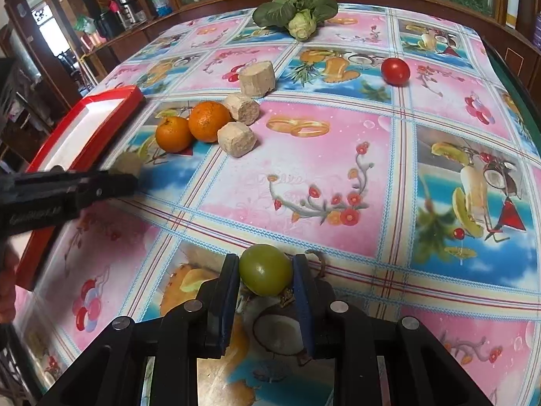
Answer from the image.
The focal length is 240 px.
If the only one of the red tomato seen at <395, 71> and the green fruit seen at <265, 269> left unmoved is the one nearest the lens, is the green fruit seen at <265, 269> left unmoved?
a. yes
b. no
a
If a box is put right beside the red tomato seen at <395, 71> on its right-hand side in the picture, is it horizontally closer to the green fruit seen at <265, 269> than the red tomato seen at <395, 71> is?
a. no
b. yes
a
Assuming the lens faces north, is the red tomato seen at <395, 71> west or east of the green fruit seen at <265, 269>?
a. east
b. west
a
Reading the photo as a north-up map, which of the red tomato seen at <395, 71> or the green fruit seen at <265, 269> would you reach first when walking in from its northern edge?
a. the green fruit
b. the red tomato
b
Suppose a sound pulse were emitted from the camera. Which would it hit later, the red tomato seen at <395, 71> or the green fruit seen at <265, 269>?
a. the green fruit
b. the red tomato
b
